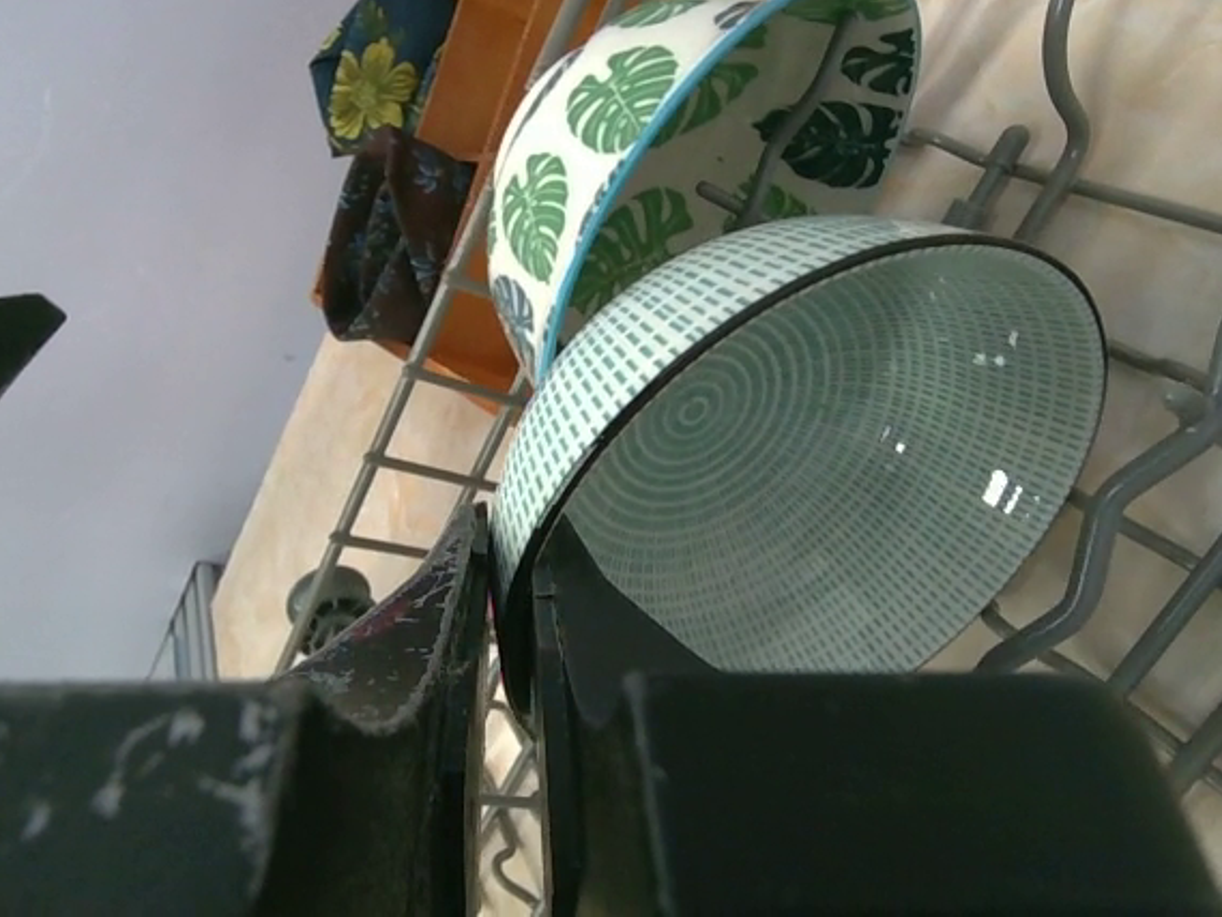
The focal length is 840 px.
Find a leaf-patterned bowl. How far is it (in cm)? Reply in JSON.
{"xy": [671, 102], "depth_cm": 13.2}
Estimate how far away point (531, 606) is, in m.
0.113
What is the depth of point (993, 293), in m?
0.134
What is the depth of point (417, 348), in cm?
24.0
